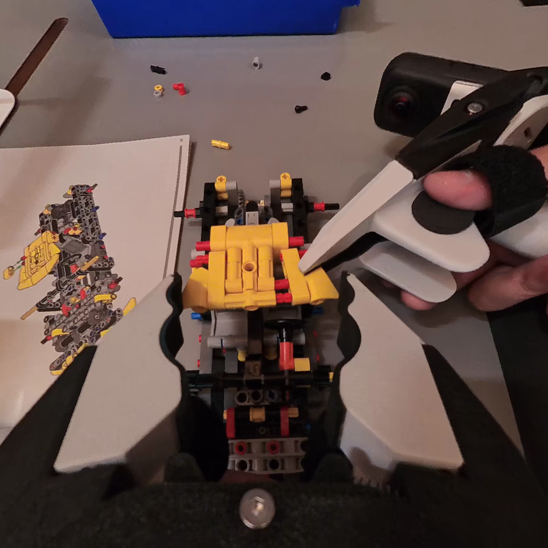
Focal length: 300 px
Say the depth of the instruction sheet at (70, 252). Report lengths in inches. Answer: Roughly 9 inches.
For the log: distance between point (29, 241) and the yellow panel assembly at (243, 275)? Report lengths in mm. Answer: Roughly 203 millimeters.
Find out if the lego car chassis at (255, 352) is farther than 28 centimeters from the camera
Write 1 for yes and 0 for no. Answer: 0
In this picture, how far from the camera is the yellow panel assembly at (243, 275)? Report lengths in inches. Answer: Roughly 6 inches.
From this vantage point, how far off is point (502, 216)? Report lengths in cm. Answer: Roughly 13 centimeters.
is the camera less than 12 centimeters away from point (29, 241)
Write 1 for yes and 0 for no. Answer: 0
